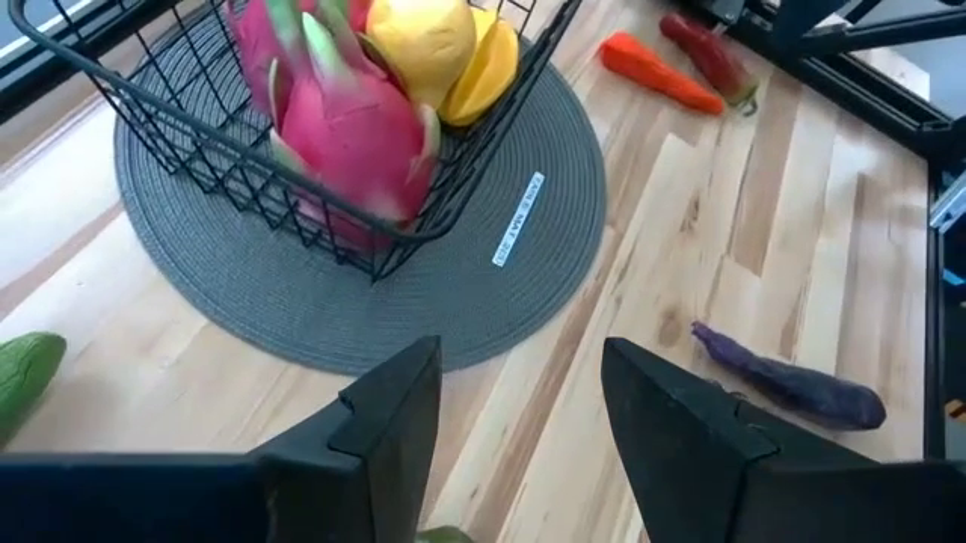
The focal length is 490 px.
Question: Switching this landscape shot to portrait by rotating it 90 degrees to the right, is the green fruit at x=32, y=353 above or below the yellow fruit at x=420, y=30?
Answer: Above.

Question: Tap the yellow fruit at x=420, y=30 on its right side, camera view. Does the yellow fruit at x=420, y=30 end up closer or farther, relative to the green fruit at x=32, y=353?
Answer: Closer.

